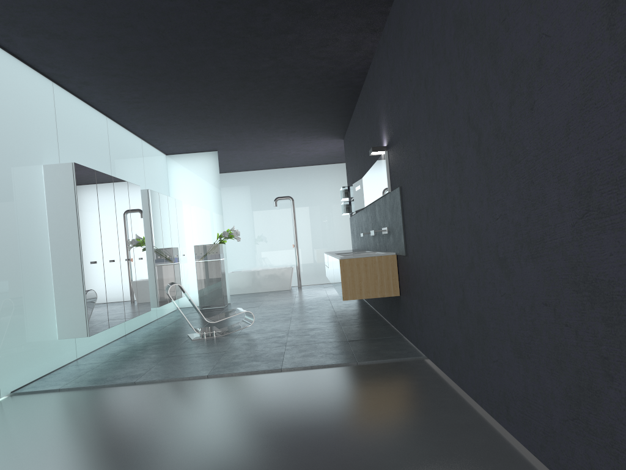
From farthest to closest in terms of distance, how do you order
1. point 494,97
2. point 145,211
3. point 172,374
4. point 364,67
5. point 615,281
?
1. point 145,211
2. point 364,67
3. point 172,374
4. point 494,97
5. point 615,281

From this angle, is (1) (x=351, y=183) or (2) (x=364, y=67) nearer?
(2) (x=364, y=67)

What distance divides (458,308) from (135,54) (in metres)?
4.98

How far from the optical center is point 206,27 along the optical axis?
19.8 ft

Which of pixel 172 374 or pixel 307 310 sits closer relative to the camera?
pixel 172 374

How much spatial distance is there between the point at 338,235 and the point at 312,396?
41.7ft

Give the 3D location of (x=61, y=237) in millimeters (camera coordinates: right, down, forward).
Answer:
(-3179, -122, 6848)

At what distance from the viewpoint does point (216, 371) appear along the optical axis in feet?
19.3

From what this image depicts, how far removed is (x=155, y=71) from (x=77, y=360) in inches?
158

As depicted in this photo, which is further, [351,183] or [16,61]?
[351,183]

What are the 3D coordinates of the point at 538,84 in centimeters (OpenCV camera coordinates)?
(106, -77, 256)

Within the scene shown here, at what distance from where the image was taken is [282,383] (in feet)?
17.0

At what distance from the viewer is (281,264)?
56.4 ft

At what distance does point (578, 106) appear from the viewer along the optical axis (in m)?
2.22

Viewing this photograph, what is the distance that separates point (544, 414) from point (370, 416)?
146cm

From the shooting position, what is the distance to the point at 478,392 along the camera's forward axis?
3929mm

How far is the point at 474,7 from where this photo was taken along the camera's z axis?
3.33m

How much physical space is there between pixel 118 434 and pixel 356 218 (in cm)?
827

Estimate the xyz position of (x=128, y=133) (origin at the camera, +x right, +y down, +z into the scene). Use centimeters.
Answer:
(-357, -220, 1048)

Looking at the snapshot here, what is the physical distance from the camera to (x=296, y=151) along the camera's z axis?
14444 millimetres

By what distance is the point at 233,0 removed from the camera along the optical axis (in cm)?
546

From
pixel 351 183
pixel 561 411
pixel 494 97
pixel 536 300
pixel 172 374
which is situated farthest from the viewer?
pixel 351 183

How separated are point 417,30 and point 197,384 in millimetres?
3963
